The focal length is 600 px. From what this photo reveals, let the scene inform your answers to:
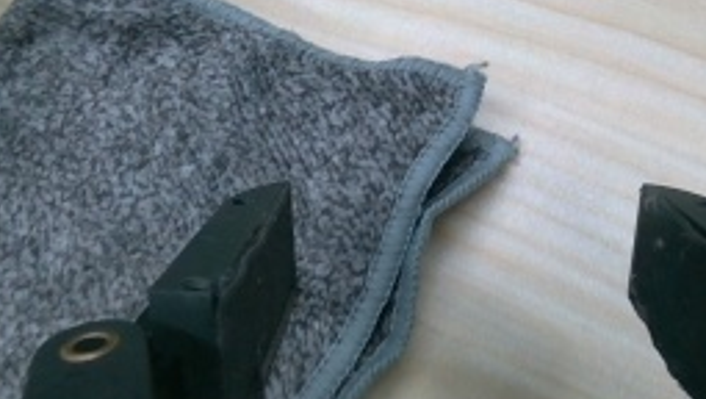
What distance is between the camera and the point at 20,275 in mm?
151

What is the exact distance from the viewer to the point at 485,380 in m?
0.129

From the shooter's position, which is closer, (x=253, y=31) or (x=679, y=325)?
(x=679, y=325)

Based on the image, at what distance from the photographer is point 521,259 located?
13.7cm

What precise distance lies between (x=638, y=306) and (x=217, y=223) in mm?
66

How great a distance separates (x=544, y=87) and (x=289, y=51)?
2.68 inches

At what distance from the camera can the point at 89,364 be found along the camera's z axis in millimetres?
65

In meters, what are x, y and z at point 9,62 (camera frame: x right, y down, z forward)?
(-0.095, -0.038, 0.176)

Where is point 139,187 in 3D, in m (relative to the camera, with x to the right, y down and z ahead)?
(-0.051, -0.003, 0.152)

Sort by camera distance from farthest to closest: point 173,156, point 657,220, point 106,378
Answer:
point 173,156 > point 657,220 > point 106,378

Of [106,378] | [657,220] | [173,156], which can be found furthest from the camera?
[173,156]

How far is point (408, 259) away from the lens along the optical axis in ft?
0.447

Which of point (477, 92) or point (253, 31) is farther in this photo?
point (253, 31)

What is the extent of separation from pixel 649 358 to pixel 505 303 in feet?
0.107

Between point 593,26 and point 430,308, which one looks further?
point 593,26

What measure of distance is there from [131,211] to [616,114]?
121 millimetres

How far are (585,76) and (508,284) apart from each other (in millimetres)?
60

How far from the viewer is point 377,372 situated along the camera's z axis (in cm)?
13.1

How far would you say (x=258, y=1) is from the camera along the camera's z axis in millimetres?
182

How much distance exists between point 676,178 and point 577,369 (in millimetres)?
52

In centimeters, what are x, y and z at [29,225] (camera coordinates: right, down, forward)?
(-7.9, 0.6, 15.6)

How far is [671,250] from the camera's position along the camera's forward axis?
83 millimetres

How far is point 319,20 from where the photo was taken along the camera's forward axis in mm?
175
